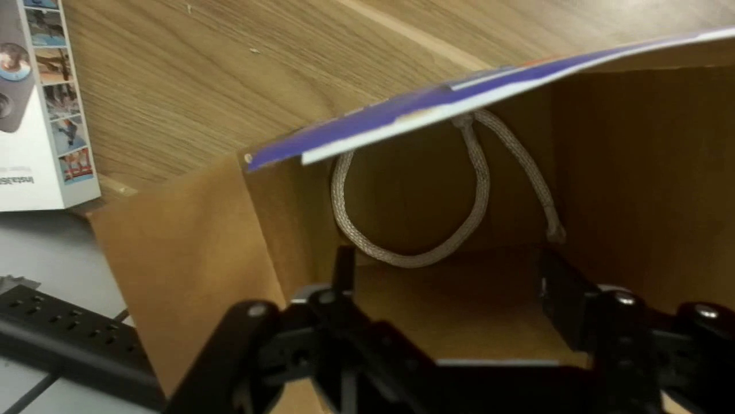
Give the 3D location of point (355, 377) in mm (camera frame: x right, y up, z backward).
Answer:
(-3, -38, -96)

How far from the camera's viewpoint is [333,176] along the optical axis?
0.443 metres

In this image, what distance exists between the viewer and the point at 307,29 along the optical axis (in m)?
0.414

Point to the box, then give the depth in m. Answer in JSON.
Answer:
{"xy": [637, 190], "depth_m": 0.311}

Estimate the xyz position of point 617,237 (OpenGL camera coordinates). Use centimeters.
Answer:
(20.5, -2.3, -34.7)

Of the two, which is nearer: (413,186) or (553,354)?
(553,354)

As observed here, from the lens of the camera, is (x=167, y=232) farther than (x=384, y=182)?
No

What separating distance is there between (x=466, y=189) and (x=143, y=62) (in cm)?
35.2

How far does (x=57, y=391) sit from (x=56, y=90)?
266 millimetres

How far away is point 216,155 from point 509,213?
0.318 meters

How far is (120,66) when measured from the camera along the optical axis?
42.1 centimetres

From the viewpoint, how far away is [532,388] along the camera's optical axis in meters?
0.087

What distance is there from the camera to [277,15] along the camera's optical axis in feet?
1.349

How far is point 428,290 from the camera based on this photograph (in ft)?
1.312

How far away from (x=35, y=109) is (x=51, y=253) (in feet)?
0.457

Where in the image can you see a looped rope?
[483, 187]

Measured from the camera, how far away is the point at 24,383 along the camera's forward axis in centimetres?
29.1

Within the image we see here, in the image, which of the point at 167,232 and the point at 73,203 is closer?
the point at 167,232

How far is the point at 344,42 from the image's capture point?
41.8cm
